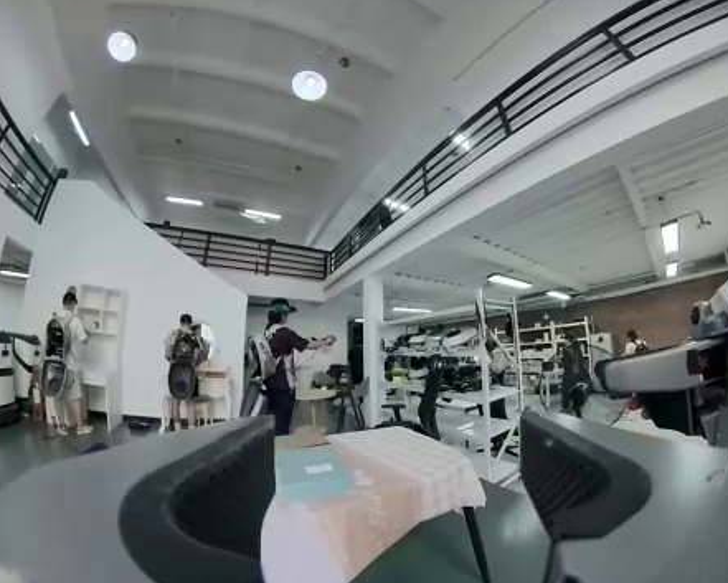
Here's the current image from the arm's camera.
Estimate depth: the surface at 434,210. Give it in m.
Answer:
about 2.516 m
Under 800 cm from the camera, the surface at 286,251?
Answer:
yes
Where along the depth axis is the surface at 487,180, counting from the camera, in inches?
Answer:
about 75.5 in
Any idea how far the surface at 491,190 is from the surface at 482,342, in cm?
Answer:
about 132.8 cm
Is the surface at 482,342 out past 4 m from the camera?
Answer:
no
